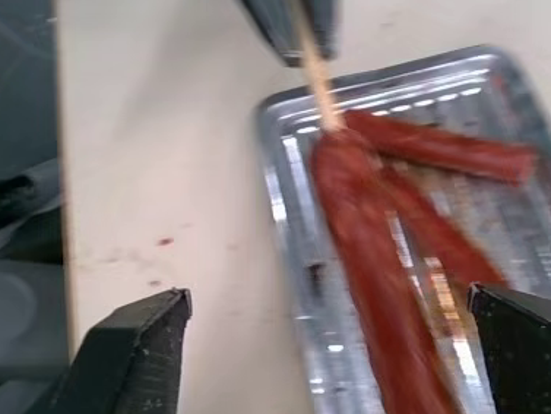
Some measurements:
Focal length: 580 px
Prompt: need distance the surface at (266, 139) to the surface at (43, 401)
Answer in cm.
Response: They're about 23.8 cm apart.

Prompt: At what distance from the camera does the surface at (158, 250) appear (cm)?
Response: It's roughly 28.8 cm from the lens.

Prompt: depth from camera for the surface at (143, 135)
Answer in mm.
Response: Roughly 323 mm from the viewpoint.

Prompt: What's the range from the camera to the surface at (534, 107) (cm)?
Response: It's about 27.8 cm away.

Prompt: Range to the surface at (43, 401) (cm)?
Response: 6.4 cm.

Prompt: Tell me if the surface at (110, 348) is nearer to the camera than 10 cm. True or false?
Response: true

